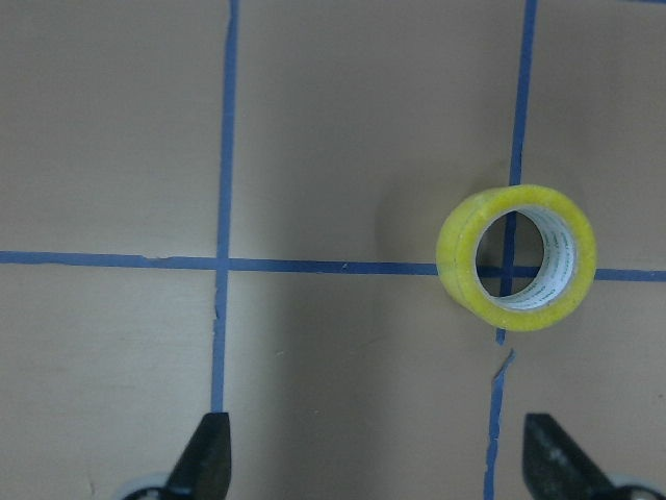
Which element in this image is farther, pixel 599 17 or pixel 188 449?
pixel 599 17

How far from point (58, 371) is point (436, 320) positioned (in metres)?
0.319

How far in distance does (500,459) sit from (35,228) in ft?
1.442

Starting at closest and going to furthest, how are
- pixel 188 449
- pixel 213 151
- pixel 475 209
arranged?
pixel 188 449 < pixel 475 209 < pixel 213 151

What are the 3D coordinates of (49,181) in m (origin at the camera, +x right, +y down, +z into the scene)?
(-0.229, -0.056, 0.385)

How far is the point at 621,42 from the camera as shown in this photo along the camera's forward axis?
1.325 ft

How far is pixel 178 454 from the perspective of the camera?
0.411 meters

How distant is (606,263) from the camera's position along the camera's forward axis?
42.1 centimetres

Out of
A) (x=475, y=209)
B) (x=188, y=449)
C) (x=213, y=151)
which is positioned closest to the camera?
(x=188, y=449)

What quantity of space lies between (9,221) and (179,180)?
0.139m

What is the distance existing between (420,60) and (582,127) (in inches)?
5.85

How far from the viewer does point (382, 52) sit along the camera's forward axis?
392mm

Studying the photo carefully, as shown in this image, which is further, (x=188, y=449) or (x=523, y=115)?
(x=523, y=115)

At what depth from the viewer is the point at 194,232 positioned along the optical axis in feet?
1.297

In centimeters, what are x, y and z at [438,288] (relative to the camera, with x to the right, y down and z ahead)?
(8.8, 3.1, 41.4)

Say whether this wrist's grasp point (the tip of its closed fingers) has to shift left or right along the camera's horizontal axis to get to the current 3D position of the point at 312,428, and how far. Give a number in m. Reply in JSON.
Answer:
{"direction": "left", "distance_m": 0.032}

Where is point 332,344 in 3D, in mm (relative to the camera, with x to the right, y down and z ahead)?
(-3, 79, 411)

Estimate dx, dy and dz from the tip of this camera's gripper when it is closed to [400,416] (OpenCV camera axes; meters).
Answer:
(0.044, 0.085, 0.260)

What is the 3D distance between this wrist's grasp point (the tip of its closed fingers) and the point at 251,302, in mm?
257

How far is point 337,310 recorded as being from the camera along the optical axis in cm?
40.9

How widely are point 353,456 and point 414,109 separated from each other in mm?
300

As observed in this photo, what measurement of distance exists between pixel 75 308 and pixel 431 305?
0.296 meters

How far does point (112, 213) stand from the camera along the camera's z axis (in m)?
0.390

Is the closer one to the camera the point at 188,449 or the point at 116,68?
the point at 188,449

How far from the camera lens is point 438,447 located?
0.425m

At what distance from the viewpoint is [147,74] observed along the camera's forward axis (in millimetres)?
383

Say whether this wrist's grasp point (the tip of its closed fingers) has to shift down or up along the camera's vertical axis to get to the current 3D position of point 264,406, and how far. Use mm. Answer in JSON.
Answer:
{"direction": "down", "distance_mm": 74}
